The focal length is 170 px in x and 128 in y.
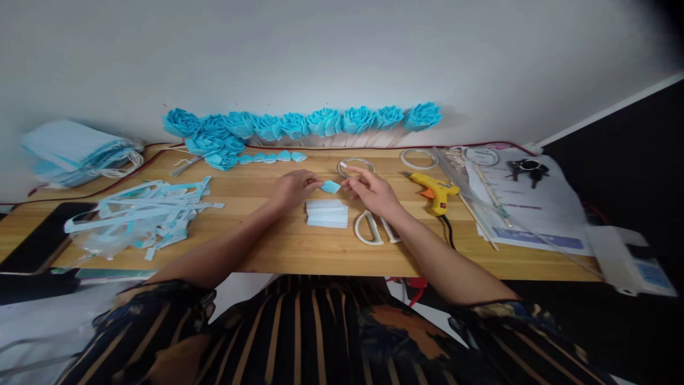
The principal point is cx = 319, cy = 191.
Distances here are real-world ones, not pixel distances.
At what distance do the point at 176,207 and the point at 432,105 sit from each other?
22.08 inches

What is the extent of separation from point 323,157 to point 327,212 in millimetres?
208

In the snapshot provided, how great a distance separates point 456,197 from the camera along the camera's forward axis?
373 millimetres

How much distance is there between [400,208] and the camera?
0.272 meters

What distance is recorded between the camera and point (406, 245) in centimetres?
28.3

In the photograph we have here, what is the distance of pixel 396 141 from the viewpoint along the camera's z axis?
458mm

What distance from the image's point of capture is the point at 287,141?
1.522 ft

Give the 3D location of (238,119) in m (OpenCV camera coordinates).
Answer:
(-0.172, -0.202, 0.356)

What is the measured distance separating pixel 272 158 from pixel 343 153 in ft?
0.615

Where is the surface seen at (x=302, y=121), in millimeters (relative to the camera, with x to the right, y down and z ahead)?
(-35, -197, 357)

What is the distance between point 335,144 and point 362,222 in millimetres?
285

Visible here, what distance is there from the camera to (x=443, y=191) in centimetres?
35.4

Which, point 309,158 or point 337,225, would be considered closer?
point 337,225

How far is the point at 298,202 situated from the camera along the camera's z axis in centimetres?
30.7

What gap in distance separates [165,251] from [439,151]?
673mm

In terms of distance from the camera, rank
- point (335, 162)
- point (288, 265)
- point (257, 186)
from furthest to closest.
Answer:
point (335, 162)
point (257, 186)
point (288, 265)

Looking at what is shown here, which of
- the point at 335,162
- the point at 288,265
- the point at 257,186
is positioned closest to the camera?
the point at 288,265

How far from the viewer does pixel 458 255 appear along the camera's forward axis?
0.808 ft

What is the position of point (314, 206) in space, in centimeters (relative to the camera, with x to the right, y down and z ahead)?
(-1.0, 3.9, 33.9)

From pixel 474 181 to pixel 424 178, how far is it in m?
0.116

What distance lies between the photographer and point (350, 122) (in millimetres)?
339
